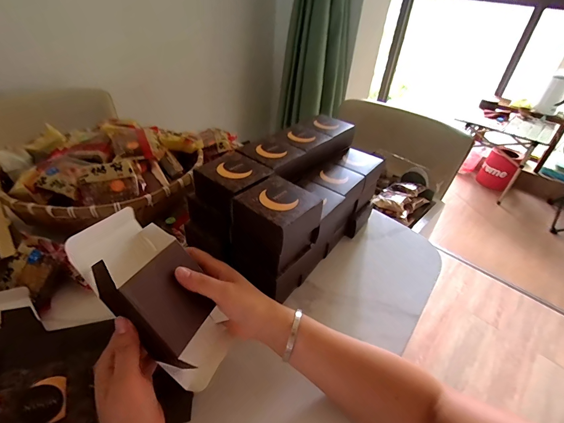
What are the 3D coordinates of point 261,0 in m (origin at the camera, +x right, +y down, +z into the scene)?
(-0.100, -1.045, 1.540)

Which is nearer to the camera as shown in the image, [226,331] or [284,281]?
[226,331]

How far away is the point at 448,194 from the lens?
6.405 feet

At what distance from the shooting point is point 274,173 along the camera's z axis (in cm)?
45.9

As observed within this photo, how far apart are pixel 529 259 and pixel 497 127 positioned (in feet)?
2.579

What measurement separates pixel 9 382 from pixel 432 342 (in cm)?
128.3

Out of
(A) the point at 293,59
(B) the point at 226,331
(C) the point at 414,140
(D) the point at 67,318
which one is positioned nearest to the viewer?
(B) the point at 226,331

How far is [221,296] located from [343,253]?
12.98 inches

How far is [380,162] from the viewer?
0.612 metres

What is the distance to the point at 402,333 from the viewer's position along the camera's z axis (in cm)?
46.6

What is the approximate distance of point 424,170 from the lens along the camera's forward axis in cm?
91.9

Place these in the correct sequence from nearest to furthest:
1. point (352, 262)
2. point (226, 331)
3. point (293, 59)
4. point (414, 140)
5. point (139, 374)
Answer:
point (139, 374) → point (226, 331) → point (352, 262) → point (414, 140) → point (293, 59)

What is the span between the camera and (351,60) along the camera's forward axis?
4.579ft

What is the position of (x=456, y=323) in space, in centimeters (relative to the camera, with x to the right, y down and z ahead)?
(74.9, 48.0, 133.2)

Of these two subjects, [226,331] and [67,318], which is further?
[67,318]

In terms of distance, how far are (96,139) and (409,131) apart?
823mm

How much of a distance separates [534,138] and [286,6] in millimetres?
1549

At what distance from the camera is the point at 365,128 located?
100.2 cm

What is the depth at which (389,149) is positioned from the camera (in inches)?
38.67

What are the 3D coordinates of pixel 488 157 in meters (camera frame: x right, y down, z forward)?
(1.348, -0.353, 2.036)

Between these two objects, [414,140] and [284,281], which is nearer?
[284,281]

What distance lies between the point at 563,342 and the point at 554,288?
46.2cm

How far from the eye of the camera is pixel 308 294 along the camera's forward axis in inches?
20.17
